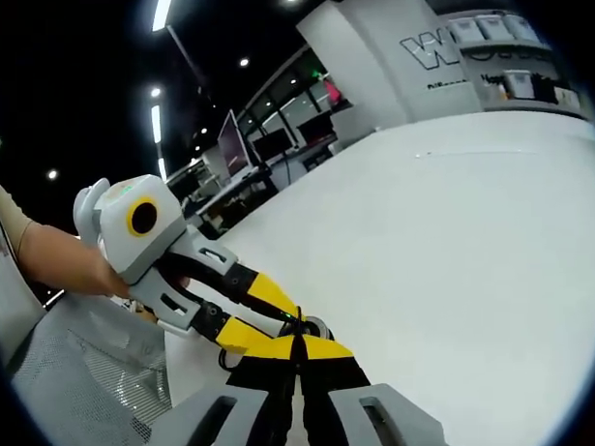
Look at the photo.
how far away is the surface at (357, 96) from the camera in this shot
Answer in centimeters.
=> approx. 198.0 centimeters
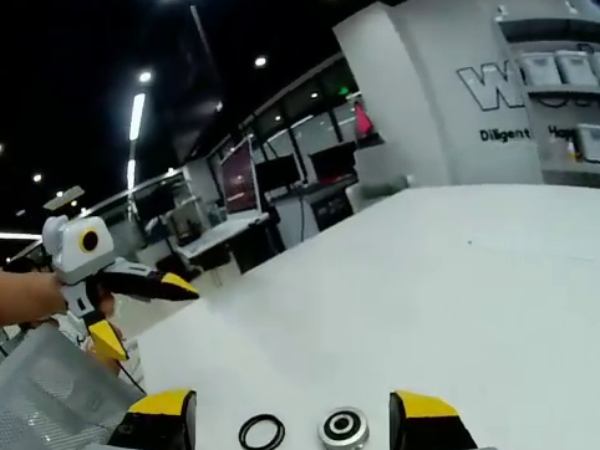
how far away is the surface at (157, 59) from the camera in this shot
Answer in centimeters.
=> approx. 182.6 centimeters
